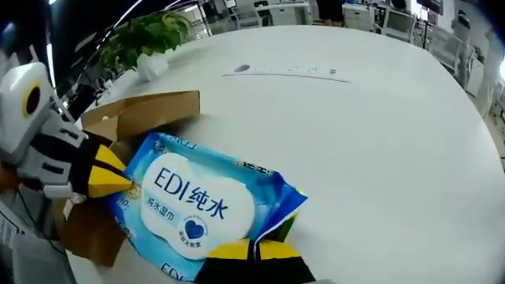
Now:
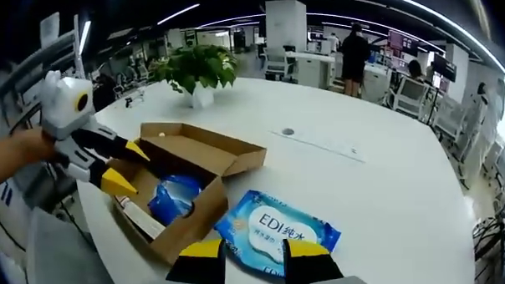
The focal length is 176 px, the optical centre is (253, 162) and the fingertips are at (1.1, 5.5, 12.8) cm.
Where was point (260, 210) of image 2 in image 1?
[159, 161]
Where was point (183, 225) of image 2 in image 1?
[84, 212]
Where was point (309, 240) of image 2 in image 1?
[240, 213]
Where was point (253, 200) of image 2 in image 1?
[155, 149]
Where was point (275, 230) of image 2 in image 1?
[176, 195]
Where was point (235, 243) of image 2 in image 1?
[126, 222]
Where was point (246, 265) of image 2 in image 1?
[143, 257]
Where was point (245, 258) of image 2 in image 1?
[140, 246]
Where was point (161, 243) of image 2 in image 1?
[70, 238]
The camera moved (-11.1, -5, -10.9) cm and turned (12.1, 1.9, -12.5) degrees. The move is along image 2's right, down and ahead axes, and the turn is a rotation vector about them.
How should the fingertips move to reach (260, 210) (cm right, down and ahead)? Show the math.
In image 1: (159, 161)
Lens distortion: small
Without the rotation = (159, 161) rotated by (-12.1, -1.9, 12.5) degrees = (149, 177)
Shift in x = 149 - 260 = -111 px
Pixels from centre = 149 - 253 = -104 px
Depth = (focal length · move right - pixels from centre · move ahead) / shift = (176 · (-11.1) - (-104) · (-10.9)) / (-111) = (-1953.6 - 1133.6) / (-111) = -3087.2 / (-111) = 27.8 cm
Right of the camera ≈ 1.2 cm
Down from the camera ≈ 7.7 cm
Offset = (right, down, depth) - fingertips = (1.2, 7.7, 27.8) - (1.1, 5.5, 12.8) = (0.1, 2.2, 15.0) cm
Would the fingertips close on that exact spot? no
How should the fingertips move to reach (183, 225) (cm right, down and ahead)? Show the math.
In image 1: (84, 212)
Lens distortion: too large to triangulate
Depth by eye ≈ 22.4 cm
Right of the camera ≈ -9.8 cm
Down from the camera ≈ 8.9 cm
Offset = (right, down, depth) - fingertips = (-9.8, 8.9, 22.4) - (1.1, 5.5, 12.8) = (-10.9, 3.4, 9.6) cm
Would the fingertips close on that exact spot? no
